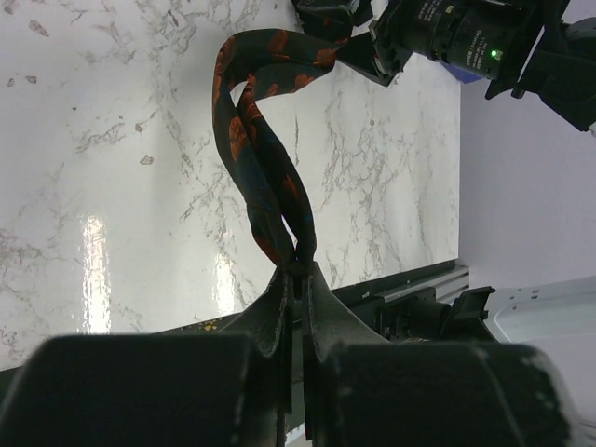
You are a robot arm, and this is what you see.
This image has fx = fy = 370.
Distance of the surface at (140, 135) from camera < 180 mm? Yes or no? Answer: no
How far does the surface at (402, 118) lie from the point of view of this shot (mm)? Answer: about 592 mm
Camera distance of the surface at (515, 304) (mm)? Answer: about 463 mm
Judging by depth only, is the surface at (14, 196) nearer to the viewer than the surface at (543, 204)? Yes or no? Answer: yes
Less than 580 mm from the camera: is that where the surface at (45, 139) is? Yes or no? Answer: yes
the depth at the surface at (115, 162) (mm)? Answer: about 270 mm
